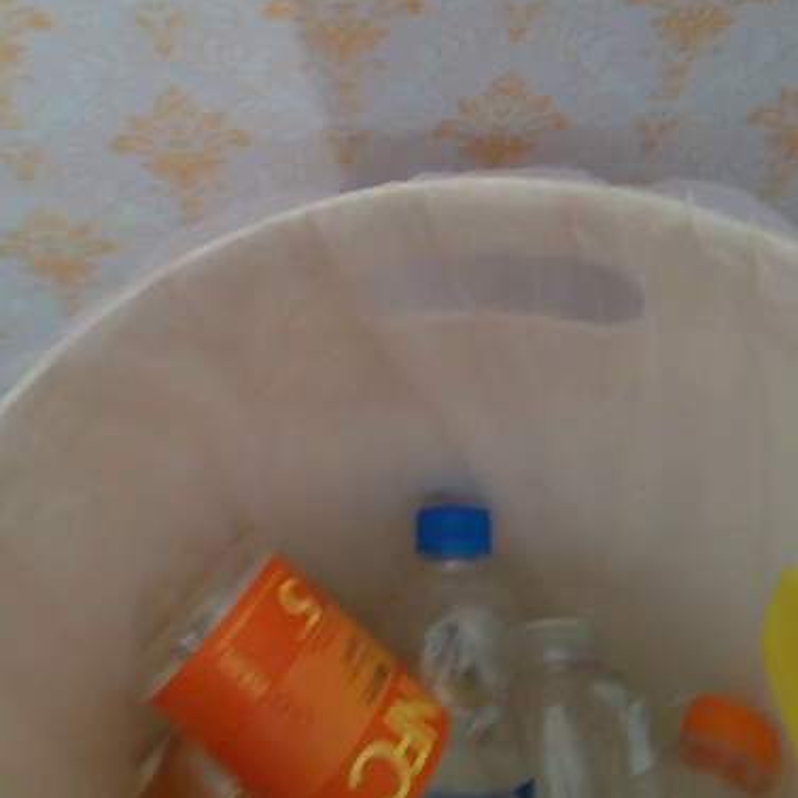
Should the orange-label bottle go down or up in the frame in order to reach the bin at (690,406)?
up
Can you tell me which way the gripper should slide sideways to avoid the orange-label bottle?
right
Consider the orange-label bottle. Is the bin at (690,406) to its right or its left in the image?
right
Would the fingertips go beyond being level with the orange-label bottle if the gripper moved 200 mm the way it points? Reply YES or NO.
YES
